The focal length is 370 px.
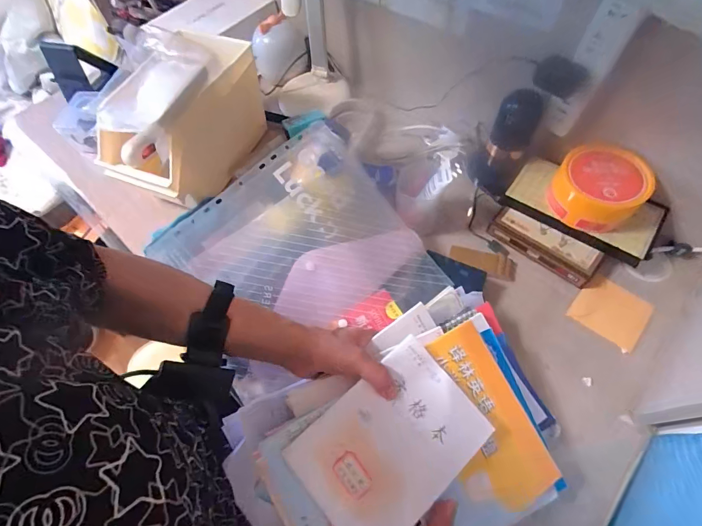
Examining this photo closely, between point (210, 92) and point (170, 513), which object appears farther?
point (210, 92)

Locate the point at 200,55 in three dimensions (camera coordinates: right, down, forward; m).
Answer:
(-0.228, -0.313, 0.539)

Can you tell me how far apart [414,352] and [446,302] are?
0.338 ft

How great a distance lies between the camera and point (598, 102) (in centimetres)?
47.7

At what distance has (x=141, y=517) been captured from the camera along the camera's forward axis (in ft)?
0.603

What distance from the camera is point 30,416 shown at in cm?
16.2

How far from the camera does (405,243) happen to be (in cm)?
52.6

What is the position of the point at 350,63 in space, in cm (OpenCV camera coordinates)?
(-0.2, -43.6, 79.1)

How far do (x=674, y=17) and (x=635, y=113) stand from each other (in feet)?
0.374

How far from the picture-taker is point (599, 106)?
18.94 inches

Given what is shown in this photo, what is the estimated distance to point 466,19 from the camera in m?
0.541

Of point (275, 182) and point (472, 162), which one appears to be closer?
point (275, 182)

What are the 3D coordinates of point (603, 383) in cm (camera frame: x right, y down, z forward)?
(32.5, 15.5, 48.3)

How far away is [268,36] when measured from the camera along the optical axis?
0.729 meters

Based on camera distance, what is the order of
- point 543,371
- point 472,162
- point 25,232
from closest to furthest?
point 25,232
point 543,371
point 472,162

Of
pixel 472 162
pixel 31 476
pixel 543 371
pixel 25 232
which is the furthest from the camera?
pixel 472 162

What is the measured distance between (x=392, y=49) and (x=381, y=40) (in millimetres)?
29

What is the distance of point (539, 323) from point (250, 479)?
1.380 ft

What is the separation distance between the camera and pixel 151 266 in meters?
0.345

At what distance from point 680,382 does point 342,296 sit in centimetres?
43.9

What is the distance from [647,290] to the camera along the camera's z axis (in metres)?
0.533

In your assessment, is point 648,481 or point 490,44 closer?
point 648,481

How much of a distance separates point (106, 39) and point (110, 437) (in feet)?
4.628
